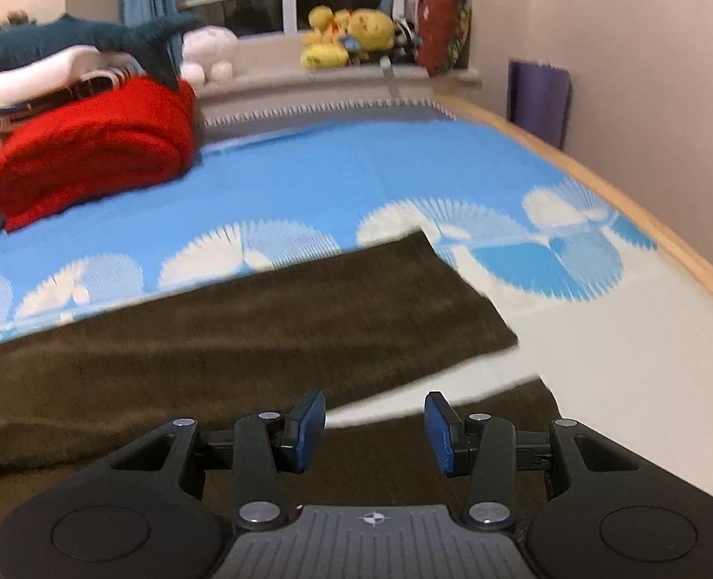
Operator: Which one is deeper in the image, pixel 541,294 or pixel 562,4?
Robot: Pixel 562,4
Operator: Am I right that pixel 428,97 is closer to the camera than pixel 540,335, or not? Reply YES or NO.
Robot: NO
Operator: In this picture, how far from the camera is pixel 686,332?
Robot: 14.8 inches
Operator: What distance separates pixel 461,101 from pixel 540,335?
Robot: 43.4 inches
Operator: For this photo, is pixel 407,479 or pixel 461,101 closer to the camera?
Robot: Pixel 407,479
